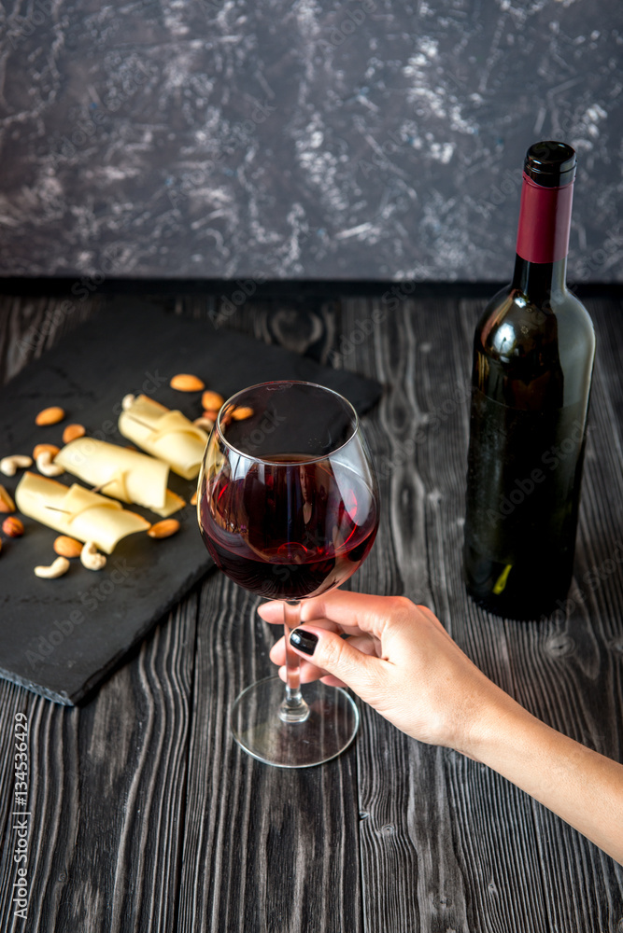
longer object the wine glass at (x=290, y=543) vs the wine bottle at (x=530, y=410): The wine bottle
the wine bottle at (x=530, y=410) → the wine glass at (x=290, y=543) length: 17.6 centimetres
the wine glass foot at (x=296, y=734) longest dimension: 7.9 centimetres
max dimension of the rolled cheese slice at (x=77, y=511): 9.7 centimetres
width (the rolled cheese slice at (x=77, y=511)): 3.4 centimetres
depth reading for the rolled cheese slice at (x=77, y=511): 91.9 centimetres
